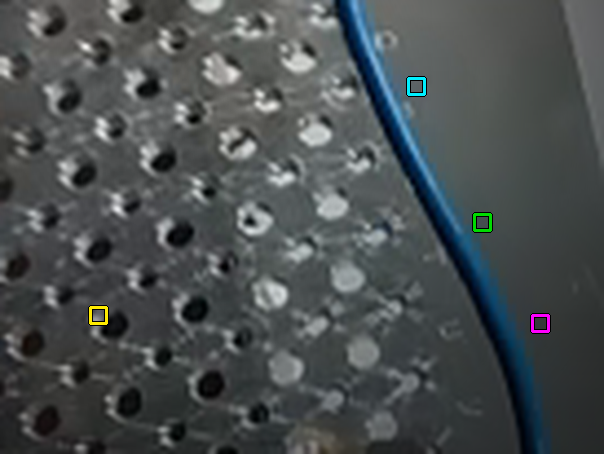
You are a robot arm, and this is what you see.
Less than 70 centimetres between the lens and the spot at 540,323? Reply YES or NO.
YES
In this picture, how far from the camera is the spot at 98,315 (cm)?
34.7 centimetres
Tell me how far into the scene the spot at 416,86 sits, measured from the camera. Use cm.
35.7 centimetres
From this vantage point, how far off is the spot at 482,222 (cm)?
34.7 centimetres
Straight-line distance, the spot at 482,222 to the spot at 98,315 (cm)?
9.9 centimetres
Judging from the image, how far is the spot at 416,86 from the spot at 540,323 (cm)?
7.1 centimetres
